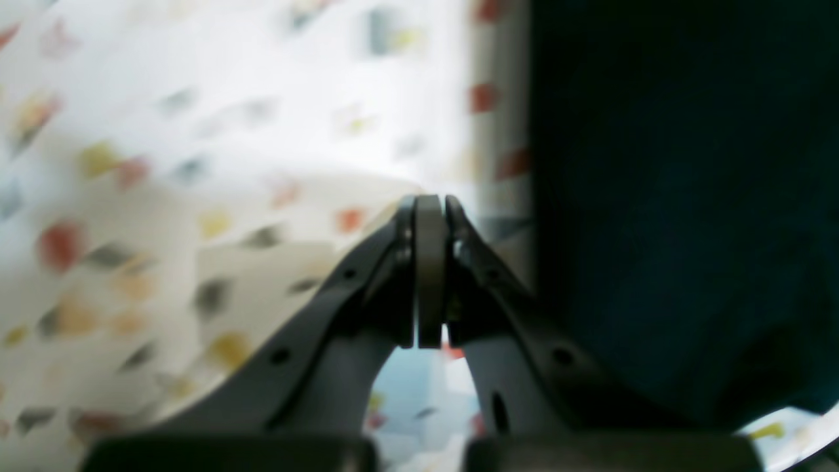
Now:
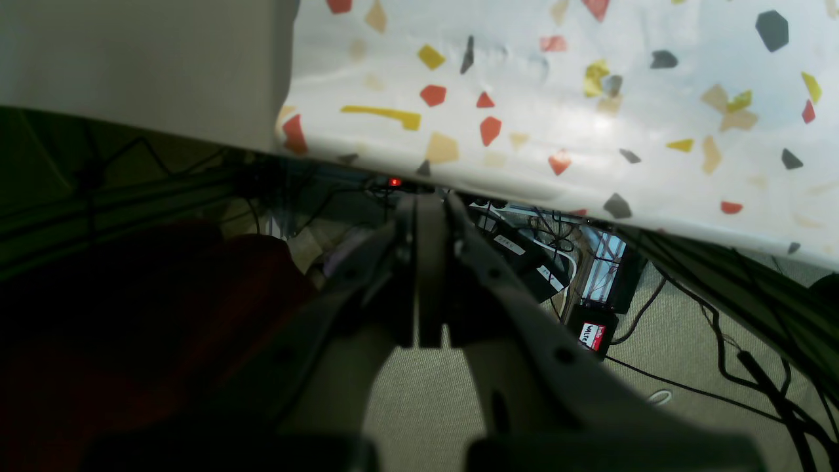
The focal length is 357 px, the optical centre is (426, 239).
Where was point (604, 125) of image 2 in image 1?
out of view
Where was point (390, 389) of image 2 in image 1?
out of view
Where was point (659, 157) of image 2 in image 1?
out of view
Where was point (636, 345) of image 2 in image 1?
hidden
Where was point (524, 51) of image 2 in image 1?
out of view
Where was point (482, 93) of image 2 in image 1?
out of view
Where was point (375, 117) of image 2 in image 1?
out of view
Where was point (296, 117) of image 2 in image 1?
out of view
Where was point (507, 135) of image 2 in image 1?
out of view
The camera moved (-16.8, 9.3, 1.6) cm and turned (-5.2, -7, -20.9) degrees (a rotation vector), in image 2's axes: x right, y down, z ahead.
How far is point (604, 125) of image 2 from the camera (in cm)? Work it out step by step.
In image 1: out of view, so can't triangulate
Depth by eye ≈ 13.0 cm
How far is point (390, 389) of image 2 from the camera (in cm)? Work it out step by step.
In image 1: out of view, so can't triangulate
Depth by eye ≈ 114.0 cm
